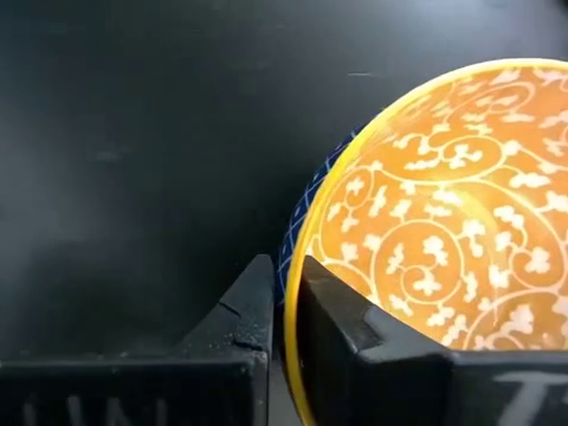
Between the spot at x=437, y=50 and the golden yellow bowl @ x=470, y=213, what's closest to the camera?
the golden yellow bowl @ x=470, y=213

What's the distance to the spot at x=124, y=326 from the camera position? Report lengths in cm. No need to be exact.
about 13 centimetres

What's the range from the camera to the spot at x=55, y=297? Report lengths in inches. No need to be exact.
about 5 inches

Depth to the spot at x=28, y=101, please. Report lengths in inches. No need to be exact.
about 5 inches

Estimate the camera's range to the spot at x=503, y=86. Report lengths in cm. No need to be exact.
about 10 centimetres

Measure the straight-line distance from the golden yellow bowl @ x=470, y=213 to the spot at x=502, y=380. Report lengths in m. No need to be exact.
about 0.11 metres

